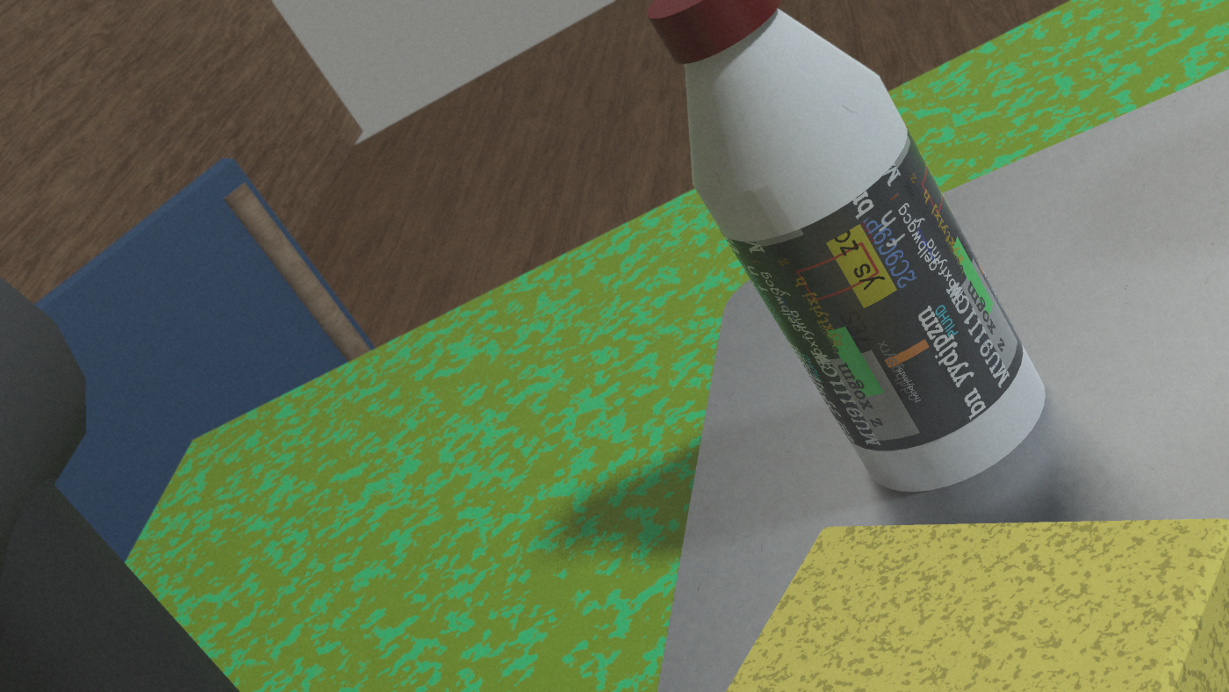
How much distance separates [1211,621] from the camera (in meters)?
0.296

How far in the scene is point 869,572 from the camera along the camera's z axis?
35.3 cm

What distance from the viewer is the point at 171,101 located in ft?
14.308

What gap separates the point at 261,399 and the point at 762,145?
1.347m

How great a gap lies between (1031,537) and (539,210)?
3385mm

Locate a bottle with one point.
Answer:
[850,243]

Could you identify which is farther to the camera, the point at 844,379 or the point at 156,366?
the point at 156,366

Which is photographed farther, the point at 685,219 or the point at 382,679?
the point at 685,219

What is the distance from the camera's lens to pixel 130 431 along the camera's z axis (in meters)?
1.590

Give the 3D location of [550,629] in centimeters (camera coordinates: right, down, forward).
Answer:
(-1.9, 8.4, 46.8)

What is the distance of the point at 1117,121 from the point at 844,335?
0.185 meters

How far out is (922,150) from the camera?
596 millimetres

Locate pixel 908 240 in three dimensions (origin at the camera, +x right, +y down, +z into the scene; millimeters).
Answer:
(72, -26, 389)

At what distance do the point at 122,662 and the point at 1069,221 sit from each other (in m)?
0.314

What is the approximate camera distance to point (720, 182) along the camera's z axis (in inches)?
15.22

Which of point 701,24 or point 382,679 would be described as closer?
point 701,24

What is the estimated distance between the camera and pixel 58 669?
1.024ft

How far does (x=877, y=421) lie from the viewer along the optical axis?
41.2 cm
